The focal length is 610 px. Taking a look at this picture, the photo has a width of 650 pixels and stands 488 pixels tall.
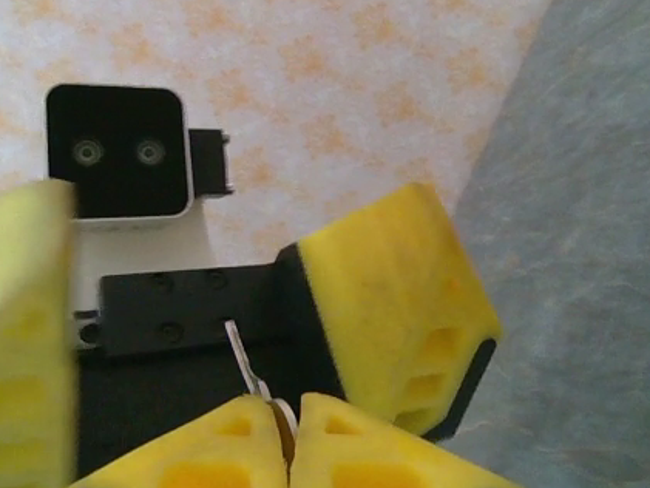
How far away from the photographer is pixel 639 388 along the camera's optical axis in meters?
0.315

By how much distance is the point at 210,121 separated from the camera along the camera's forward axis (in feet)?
2.274

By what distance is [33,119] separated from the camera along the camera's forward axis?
2.197 ft

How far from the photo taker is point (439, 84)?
0.716 metres

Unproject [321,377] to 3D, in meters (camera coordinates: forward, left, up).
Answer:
(0.158, 0.001, -0.034)

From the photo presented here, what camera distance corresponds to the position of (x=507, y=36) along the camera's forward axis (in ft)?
2.350

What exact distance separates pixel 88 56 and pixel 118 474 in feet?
2.265

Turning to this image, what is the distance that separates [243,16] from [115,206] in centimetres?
56.7

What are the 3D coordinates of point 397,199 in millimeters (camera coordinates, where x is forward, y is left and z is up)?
(126, -15, 9)

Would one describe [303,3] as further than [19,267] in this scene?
Yes

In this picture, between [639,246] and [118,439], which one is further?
[639,246]

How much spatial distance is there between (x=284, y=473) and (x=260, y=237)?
2.149ft

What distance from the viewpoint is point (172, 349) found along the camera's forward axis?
15.6cm

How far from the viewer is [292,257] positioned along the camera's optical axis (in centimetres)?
17.0

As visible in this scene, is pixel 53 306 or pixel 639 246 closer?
pixel 53 306

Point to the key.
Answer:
[244, 366]

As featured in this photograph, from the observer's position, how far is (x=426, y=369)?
5.00 inches

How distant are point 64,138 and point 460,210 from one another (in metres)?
0.524
